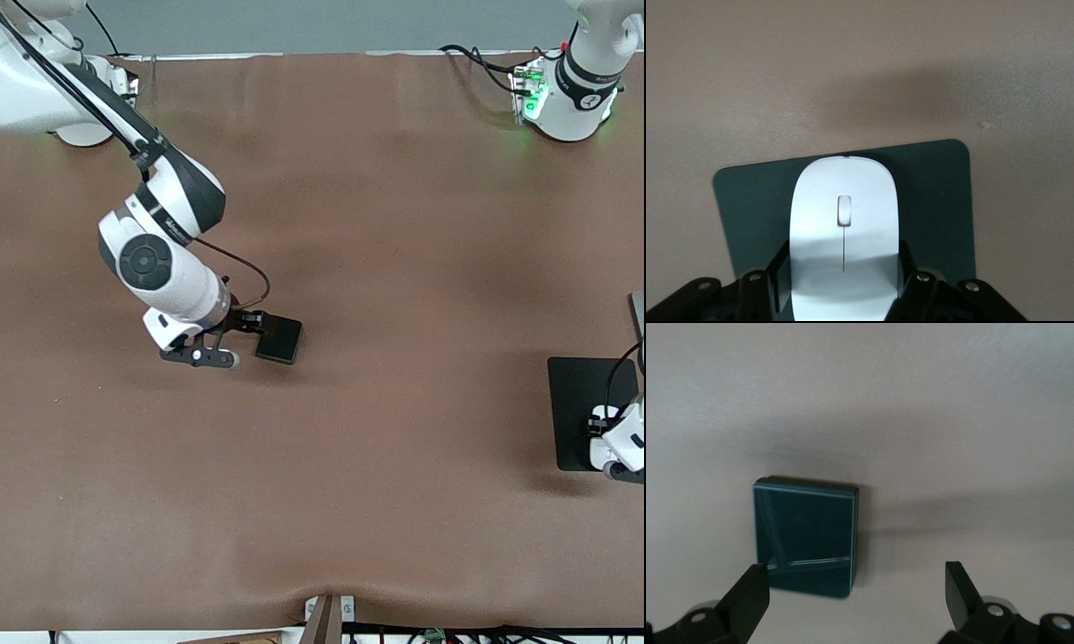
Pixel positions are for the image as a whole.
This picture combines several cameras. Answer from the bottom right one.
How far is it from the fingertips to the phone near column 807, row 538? approximately 5.5 cm
